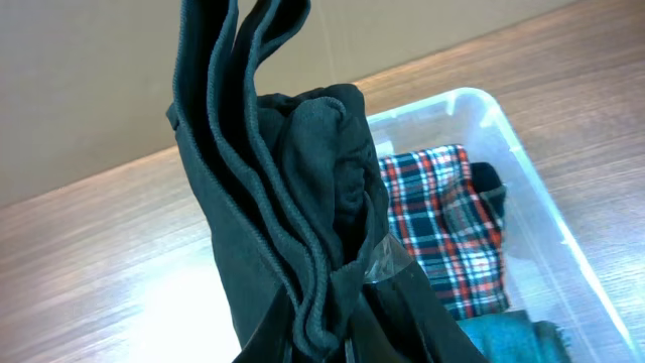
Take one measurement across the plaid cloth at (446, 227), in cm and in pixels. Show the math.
True span: about 15.7 cm
Endpoints: (432, 149), (463, 318)
Apparent span = sqrt((463 - 432)^2 + (318 - 149)^2) = 172 px
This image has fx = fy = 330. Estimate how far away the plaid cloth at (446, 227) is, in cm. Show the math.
Distance from the camera = focal length * true span / apparent span = 330 * 15.7 / 172 = 30.1 cm
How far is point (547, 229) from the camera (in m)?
0.245
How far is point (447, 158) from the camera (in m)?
0.323
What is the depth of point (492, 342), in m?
0.247
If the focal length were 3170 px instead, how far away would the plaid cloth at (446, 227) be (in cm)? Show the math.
Distance from the camera = focal length * true span / apparent span = 3170 * 15.7 / 172 = 289.4 cm
